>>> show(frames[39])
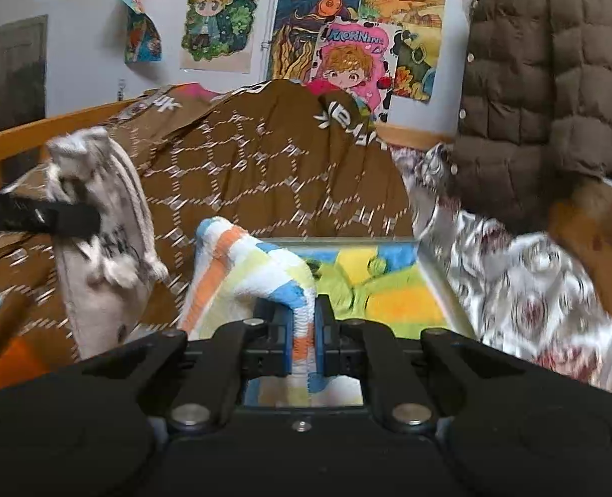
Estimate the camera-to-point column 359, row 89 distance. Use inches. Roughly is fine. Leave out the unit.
43
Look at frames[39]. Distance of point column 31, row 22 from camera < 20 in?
nope
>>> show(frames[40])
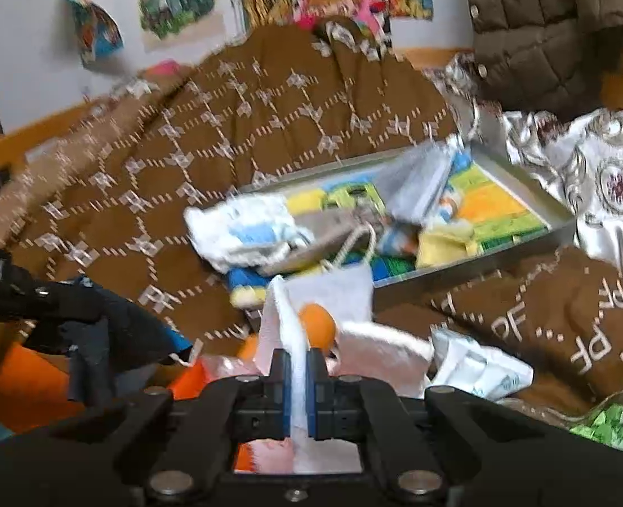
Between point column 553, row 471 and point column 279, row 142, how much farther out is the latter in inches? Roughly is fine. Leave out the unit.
24
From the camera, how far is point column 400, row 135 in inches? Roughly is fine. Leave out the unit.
25
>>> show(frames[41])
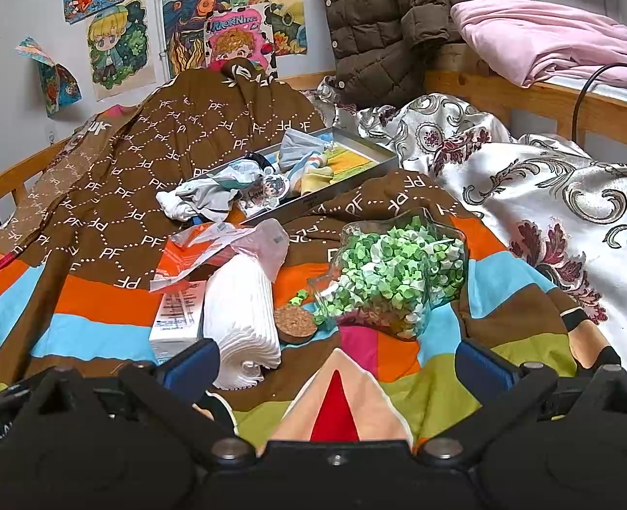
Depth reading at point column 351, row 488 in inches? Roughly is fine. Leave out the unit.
2
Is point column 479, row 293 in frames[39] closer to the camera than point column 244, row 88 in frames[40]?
yep
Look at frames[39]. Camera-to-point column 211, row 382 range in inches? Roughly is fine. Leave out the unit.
3
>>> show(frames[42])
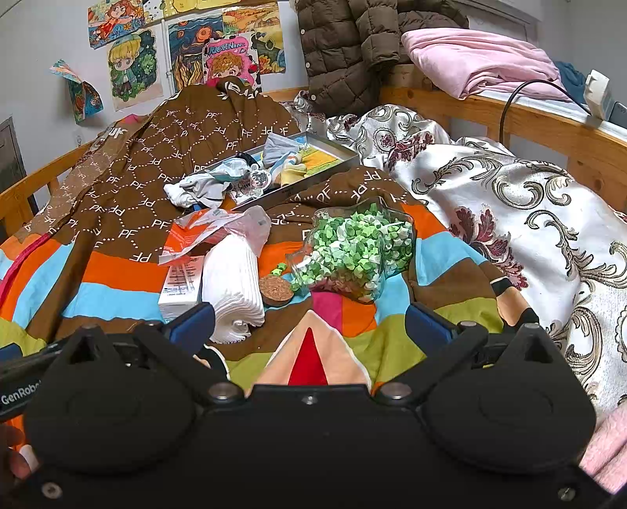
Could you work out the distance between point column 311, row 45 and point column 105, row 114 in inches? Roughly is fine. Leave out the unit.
37
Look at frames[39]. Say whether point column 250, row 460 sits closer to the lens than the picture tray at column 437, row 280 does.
yep
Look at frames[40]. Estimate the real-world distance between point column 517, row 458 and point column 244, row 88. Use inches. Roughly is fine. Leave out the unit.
31
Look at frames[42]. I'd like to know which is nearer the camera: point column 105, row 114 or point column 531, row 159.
point column 531, row 159
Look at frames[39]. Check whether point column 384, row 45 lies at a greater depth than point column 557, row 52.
yep
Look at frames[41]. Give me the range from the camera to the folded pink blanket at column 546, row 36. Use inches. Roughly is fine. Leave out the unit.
18
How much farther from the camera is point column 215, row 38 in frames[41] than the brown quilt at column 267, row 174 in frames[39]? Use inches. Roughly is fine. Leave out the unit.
18
